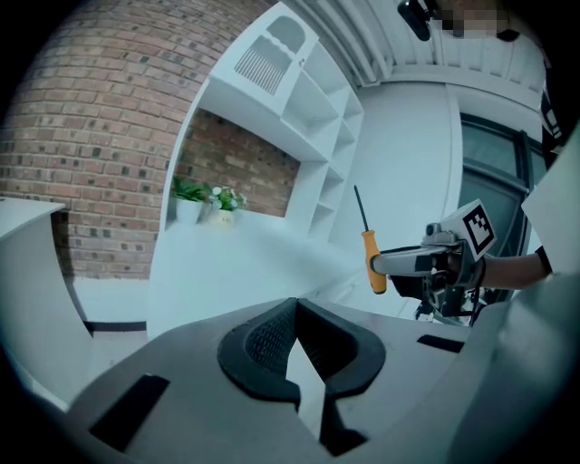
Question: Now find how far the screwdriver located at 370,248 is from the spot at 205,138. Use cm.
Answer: 80.9 cm

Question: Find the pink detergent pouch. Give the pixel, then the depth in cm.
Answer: no pink detergent pouch visible

